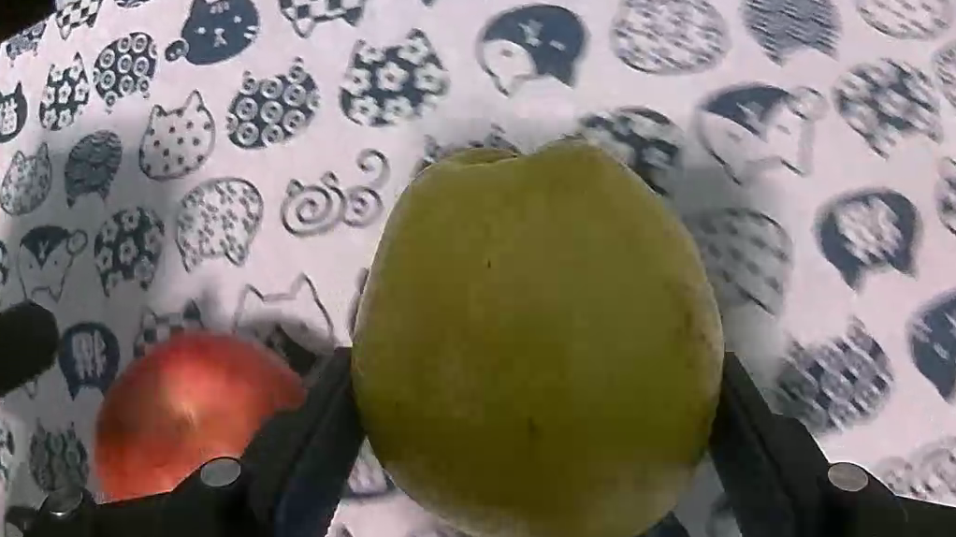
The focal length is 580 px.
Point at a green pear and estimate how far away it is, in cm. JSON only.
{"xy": [534, 350], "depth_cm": 8.0}
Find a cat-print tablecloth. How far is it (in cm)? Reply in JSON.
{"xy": [746, 30], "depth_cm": 20.2}
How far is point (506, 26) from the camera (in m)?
0.209
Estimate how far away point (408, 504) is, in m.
0.168
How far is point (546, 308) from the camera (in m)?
0.081
